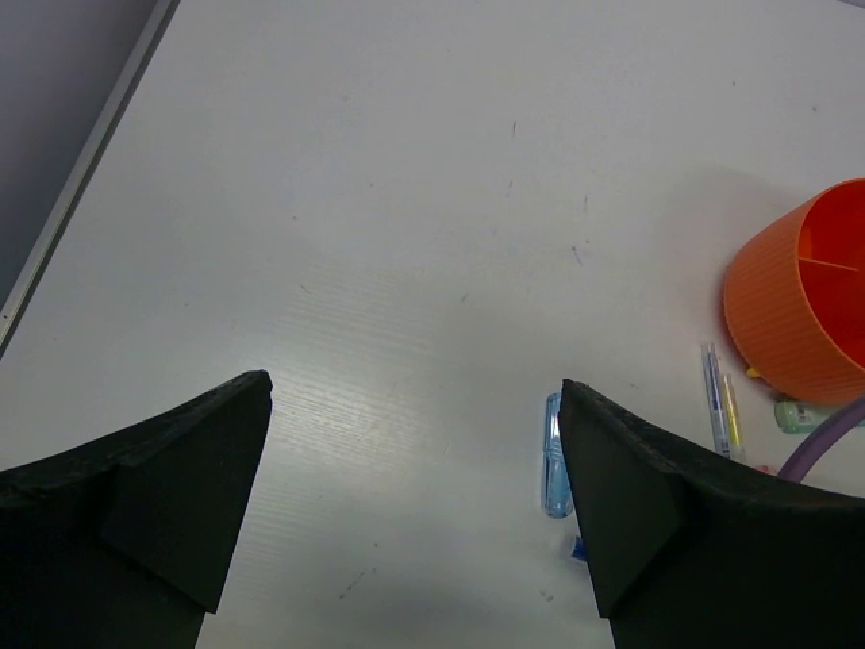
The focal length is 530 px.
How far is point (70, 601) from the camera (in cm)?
7.1
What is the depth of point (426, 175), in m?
0.421
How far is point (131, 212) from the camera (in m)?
0.383
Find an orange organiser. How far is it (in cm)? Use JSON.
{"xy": [794, 284], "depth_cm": 32.9}
